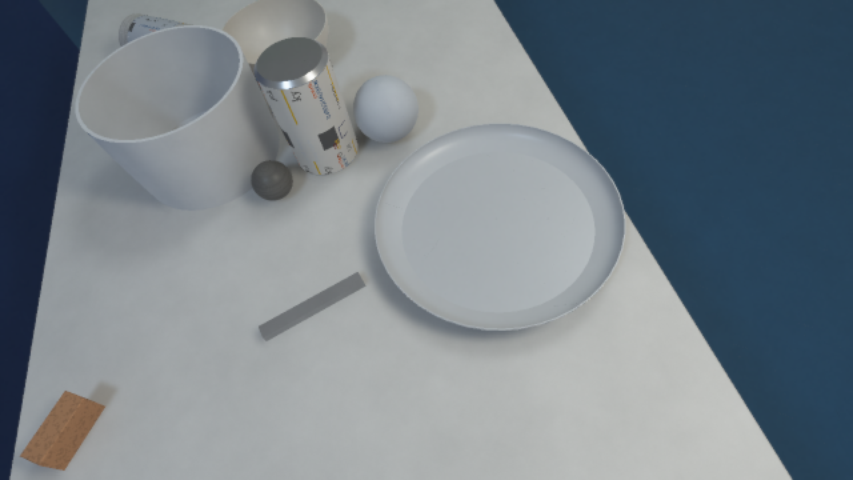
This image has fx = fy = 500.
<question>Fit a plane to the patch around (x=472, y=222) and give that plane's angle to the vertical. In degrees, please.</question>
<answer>90</answer>
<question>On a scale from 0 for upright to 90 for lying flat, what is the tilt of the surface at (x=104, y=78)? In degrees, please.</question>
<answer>1</answer>
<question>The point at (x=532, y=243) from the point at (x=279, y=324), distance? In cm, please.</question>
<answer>23.0</answer>
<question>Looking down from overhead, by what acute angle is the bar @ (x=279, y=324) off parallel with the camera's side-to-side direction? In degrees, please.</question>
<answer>30</answer>
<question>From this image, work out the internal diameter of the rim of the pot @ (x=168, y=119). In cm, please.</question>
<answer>15.1</answer>
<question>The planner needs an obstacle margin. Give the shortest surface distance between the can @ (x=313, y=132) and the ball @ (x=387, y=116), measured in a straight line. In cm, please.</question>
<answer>0.5</answer>
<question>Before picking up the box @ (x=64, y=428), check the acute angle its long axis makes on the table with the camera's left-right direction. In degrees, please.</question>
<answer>71</answer>
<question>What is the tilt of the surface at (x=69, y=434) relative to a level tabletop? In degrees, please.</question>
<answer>89</answer>
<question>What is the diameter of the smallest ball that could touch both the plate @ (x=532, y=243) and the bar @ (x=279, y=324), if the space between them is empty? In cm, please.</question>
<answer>2.5</answer>
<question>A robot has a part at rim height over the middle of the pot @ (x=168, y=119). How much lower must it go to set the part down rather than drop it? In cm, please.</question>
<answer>10.2</answer>
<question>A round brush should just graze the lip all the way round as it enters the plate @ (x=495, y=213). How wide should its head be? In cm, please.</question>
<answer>21.6</answer>
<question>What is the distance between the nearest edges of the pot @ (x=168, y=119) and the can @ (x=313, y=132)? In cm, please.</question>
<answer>2.0</answer>
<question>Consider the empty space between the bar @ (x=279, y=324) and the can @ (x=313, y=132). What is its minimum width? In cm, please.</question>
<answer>12.3</answer>
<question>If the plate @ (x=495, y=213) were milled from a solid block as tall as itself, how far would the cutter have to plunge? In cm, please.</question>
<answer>1.8</answer>
